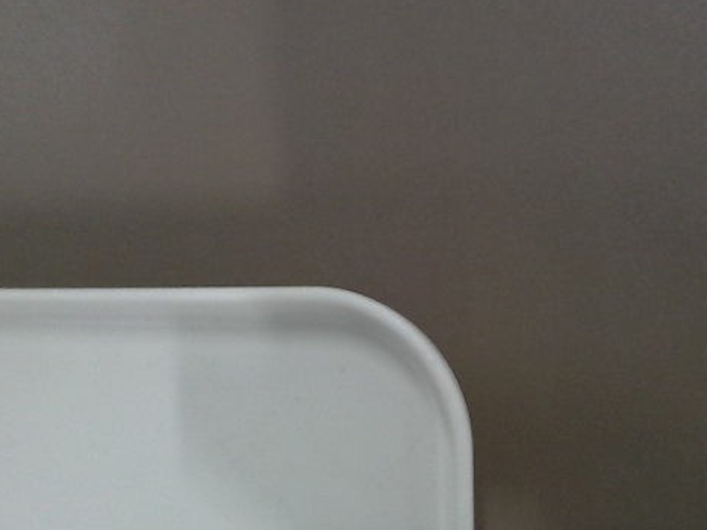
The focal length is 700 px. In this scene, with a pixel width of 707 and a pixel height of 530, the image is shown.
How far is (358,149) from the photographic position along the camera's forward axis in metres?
0.202

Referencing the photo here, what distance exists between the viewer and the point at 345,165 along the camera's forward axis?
204mm

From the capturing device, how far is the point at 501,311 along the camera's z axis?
18.5 cm

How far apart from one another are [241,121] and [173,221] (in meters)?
0.039

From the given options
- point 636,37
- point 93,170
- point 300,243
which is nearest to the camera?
point 636,37

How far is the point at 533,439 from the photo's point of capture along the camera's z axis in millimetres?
181

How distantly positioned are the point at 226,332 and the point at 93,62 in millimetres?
113

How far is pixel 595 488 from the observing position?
0.175 meters

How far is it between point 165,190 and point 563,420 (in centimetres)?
14.1

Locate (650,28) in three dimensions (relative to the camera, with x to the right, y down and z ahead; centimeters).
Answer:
(7.4, -6.0, 17.1)

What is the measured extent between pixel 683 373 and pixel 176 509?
13.5cm

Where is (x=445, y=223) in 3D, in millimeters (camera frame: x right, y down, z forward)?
(26, -12, 192)

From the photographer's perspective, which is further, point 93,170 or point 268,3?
point 93,170

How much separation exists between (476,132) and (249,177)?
0.234 ft

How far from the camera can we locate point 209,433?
0.617 feet

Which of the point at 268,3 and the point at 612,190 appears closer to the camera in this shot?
the point at 612,190

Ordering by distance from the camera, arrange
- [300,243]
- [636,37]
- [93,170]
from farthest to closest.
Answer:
[93,170] → [300,243] → [636,37]

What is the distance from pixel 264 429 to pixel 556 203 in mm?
96

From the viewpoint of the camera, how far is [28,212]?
251mm

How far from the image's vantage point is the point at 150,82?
231mm

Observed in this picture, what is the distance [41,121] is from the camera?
24.9 cm

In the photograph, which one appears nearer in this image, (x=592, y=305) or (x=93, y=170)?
(x=592, y=305)

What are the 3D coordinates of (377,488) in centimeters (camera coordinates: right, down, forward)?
(0.6, 5.6, 17.4)
